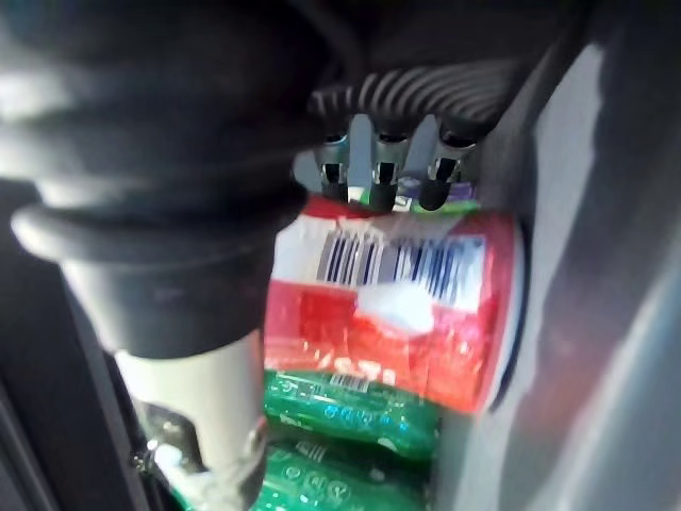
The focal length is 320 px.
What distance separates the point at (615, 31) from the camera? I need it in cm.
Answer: 6.0 cm
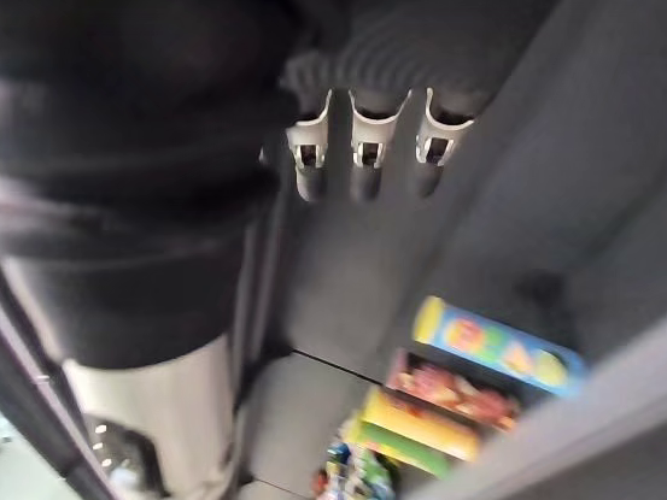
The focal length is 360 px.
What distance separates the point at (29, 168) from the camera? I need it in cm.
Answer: 5.0 cm
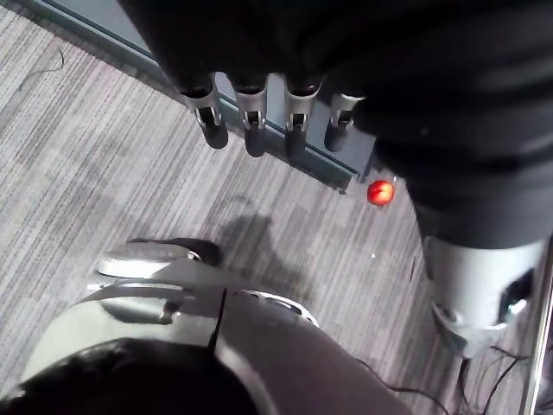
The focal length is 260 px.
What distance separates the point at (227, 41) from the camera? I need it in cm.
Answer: 7.1 cm
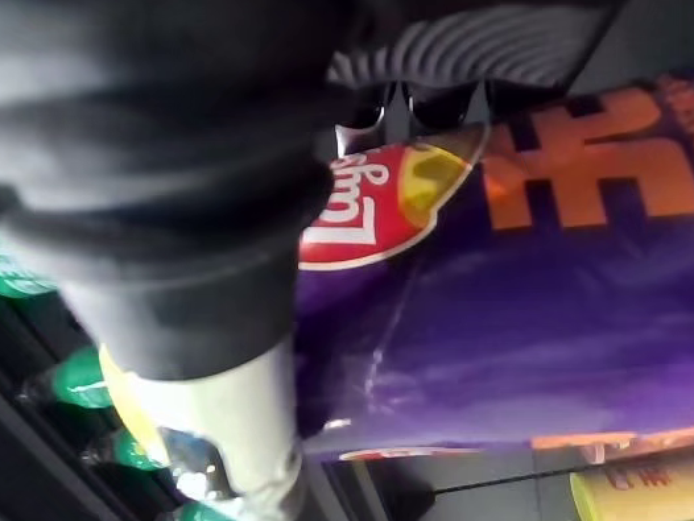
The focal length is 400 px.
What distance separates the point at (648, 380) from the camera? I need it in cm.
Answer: 7.0 cm
